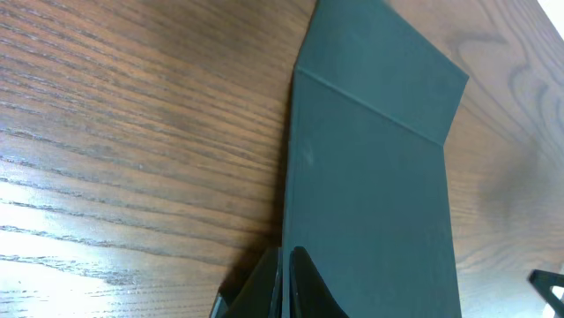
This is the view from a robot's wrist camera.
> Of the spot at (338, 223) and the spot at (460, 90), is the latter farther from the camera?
Yes.
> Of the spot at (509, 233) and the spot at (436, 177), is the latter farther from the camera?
No.
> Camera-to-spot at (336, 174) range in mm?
Approximately 210 millimetres.
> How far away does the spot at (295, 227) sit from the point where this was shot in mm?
Approximately 186 millimetres.
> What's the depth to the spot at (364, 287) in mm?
Approximately 208 millimetres.
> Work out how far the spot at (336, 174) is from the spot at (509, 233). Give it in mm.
Approximately 435 millimetres.
